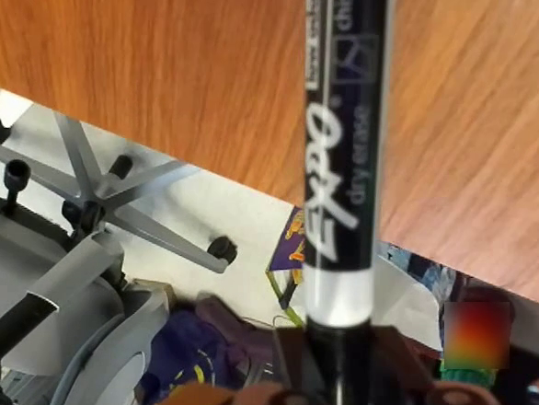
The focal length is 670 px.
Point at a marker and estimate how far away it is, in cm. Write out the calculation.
Location: (344, 229)
Edges: (305, 187), (377, 189)
Size in pixels = √((377 − 305)² + (189 − 187)²) = 72 px
Physical size ≈ 1.5 cm
Distance = focal length × physical size ÷ size in pixels = 670 × 1.5 ÷ 72 = 14.0 cm
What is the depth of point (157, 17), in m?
0.292
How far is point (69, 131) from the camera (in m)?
1.416
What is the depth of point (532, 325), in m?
1.560
